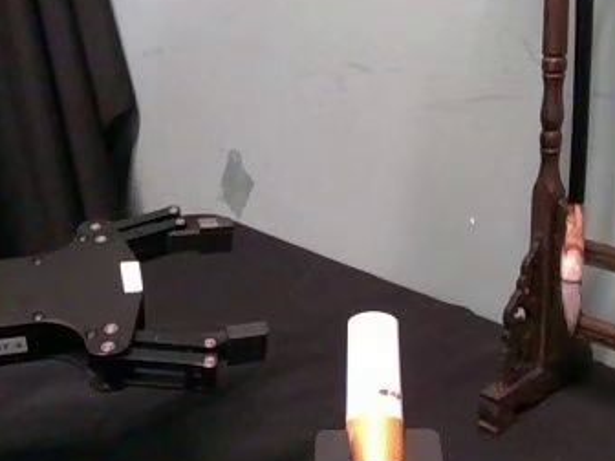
Which sits in front relative to the camera, the point at (72, 202) or the point at (251, 407)? -> point at (251, 407)
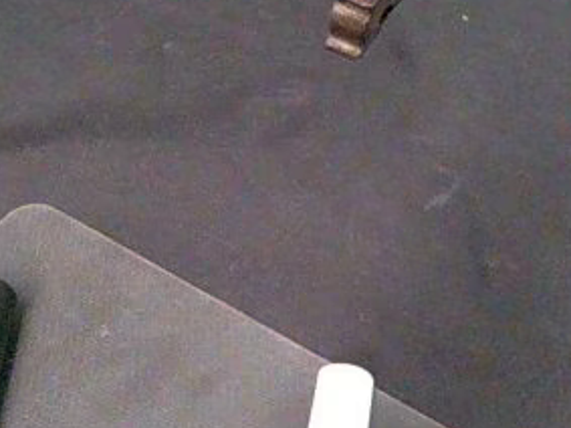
Which sits in front relative to the camera, the point at (569, 328) or the point at (269, 53)? -> point at (569, 328)
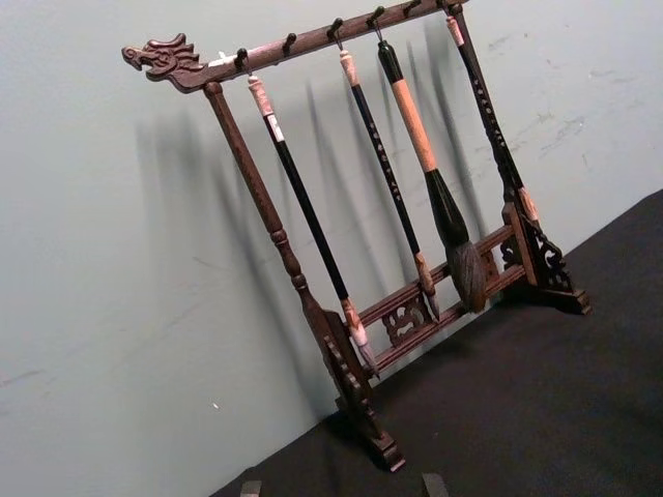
Which sits in front relative to the camera, the point at (57, 63) or the point at (513, 243)? -> point at (57, 63)
